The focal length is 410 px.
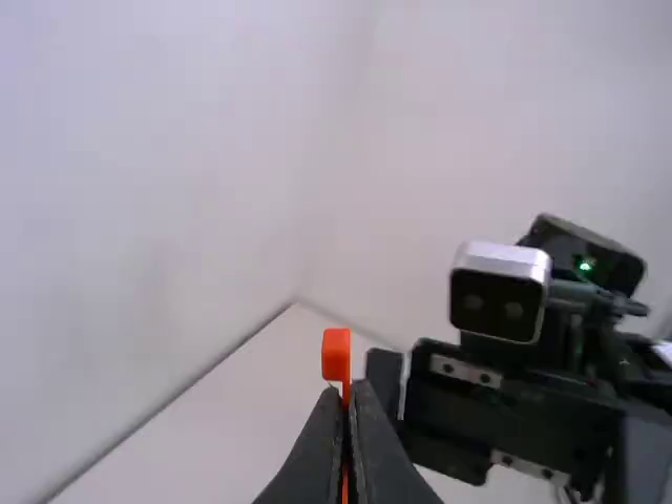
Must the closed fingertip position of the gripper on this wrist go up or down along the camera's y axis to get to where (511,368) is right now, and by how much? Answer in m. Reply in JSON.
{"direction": "down", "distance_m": 0.025}

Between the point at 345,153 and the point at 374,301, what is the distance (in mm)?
372

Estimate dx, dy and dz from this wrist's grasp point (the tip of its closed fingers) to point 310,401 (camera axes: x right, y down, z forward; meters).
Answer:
(-0.068, 0.248, 0.699)

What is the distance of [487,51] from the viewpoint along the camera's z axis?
811 mm

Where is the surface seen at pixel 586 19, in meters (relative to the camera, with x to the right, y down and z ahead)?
(0.442, -0.433, 0.743)

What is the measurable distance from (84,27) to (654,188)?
36.21 inches

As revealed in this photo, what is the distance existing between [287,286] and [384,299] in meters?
0.249

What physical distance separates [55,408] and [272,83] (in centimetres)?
52.1

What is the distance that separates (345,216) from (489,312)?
0.829m

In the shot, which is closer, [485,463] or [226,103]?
[485,463]

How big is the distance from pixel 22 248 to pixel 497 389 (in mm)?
403

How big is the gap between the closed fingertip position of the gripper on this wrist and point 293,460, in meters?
0.035

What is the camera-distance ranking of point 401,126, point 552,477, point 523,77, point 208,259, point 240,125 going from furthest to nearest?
1. point 401,126
2. point 523,77
3. point 208,259
4. point 240,125
5. point 552,477

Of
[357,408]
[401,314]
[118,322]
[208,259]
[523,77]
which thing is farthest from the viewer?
[401,314]

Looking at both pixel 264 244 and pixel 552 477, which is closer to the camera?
pixel 552 477

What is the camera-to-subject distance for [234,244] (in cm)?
71.5

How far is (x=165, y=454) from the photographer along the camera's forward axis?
601 mm

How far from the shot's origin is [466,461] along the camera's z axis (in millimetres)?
217

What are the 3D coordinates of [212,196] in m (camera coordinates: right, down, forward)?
(-0.194, -0.087, 0.600)

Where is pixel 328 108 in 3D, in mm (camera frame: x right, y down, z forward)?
(-35, -307, 854)

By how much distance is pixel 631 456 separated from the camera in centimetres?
16.0

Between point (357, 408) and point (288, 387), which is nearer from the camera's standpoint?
point (357, 408)

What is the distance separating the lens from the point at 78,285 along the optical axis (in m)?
0.434

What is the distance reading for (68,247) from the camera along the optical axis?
0.405m

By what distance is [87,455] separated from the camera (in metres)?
0.551

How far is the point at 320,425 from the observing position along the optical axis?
0.071m

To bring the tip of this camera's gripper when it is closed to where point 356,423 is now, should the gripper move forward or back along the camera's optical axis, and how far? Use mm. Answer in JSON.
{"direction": "back", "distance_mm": 22}
